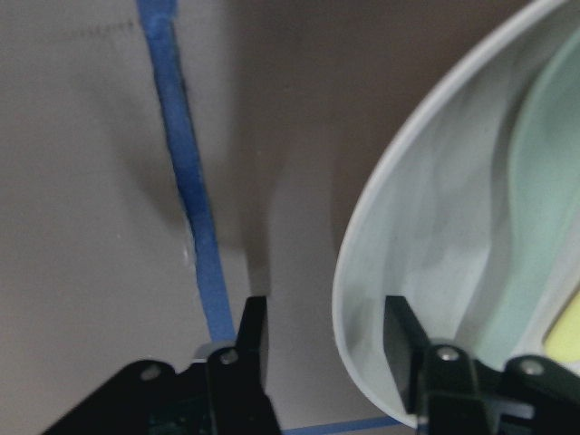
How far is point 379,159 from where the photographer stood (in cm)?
13.7

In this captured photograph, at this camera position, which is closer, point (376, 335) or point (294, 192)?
point (294, 192)

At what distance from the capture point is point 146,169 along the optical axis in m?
0.129

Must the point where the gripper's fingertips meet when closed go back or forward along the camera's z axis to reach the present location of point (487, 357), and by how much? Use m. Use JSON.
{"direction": "forward", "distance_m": 0.022}

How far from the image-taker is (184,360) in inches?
7.07

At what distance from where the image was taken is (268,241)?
0.490 ft

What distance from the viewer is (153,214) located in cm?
13.8

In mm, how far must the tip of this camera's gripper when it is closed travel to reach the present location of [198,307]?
50

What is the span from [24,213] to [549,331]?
20.9 cm

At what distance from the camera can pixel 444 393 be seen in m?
0.087

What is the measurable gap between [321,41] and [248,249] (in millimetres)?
73

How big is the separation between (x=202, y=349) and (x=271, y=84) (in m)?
0.075

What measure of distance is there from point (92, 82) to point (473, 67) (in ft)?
0.341

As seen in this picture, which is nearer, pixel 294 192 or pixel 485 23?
pixel 485 23

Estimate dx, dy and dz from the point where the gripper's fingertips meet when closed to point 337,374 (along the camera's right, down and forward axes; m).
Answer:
(0.007, 0.036, 0.040)

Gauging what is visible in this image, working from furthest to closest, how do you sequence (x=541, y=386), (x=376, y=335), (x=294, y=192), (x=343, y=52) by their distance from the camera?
(x=376, y=335)
(x=294, y=192)
(x=343, y=52)
(x=541, y=386)

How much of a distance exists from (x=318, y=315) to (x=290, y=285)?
0.021 meters

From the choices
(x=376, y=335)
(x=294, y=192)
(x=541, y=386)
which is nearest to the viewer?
(x=541, y=386)

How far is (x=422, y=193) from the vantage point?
0.449 ft

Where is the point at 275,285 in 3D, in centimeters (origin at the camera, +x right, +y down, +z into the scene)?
(-0.8, 2.6, 16.1)

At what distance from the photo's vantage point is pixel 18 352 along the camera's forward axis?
16.5 centimetres

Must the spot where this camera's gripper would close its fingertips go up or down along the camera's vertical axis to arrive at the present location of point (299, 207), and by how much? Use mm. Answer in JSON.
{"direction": "up", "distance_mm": 42}

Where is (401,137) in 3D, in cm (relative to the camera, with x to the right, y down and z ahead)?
(3.2, -2.4, 13.0)

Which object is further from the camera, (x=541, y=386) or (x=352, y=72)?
(x=352, y=72)

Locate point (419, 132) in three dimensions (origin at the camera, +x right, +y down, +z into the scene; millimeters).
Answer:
(36, -25, 127)

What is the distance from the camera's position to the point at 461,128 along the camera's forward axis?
12.6 centimetres

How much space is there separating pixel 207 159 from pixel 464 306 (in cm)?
11.3
